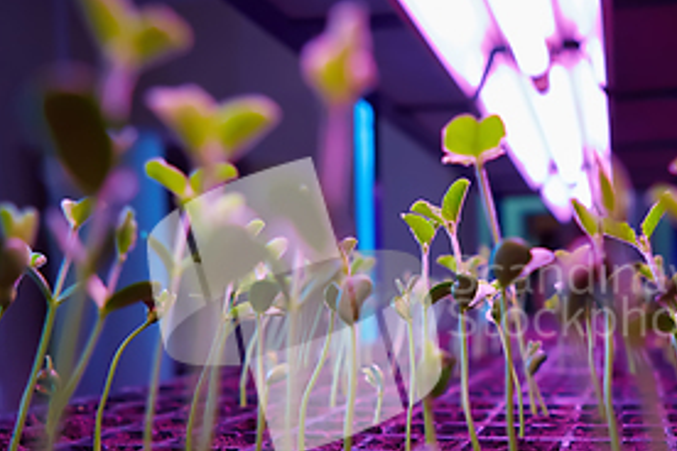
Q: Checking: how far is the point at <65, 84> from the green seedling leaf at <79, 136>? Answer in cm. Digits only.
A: 0.9
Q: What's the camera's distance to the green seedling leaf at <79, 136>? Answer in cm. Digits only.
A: 13.8
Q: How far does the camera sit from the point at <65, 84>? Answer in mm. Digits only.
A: 135
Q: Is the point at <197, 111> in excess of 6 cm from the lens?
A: yep
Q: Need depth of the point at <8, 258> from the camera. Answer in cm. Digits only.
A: 19.9
